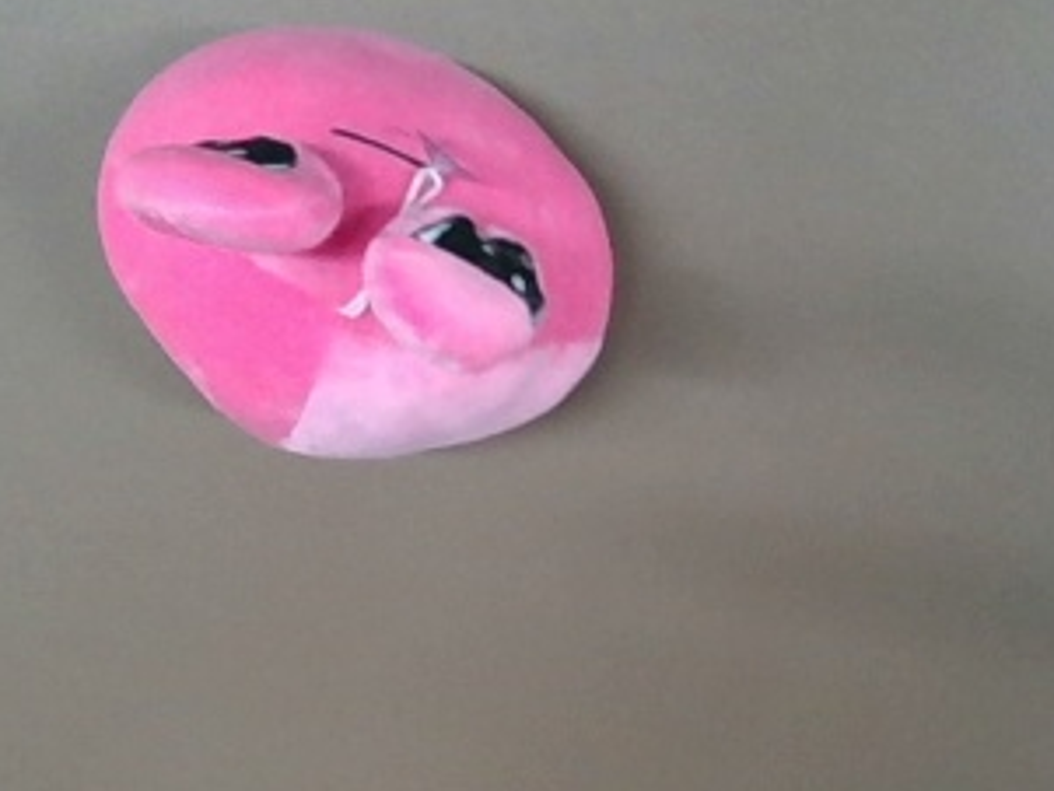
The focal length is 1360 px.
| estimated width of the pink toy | 17.4 cm |
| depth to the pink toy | 39.6 cm |
